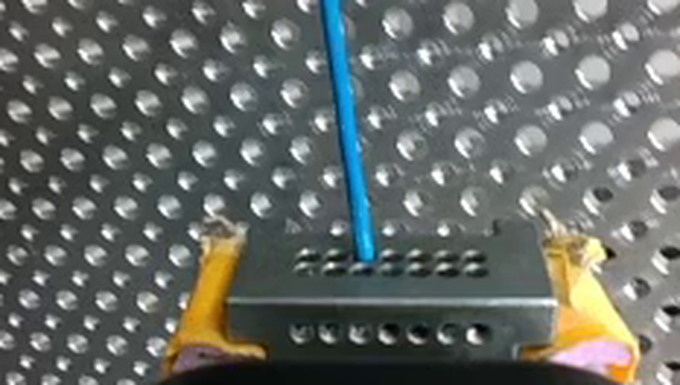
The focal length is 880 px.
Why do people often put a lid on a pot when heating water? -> A lid keeps heat in, so the water boils faster.
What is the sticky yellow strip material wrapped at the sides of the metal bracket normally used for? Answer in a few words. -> Holding or wrapping things together
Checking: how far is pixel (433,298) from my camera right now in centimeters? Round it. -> 11 cm
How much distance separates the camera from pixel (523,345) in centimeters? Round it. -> 11 cm
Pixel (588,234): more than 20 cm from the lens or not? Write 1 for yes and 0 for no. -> 1
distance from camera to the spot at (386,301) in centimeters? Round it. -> 11 cm
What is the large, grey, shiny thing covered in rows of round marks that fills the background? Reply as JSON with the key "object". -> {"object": "perforated metal surface"}
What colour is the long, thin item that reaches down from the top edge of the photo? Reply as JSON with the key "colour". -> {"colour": "blue"}
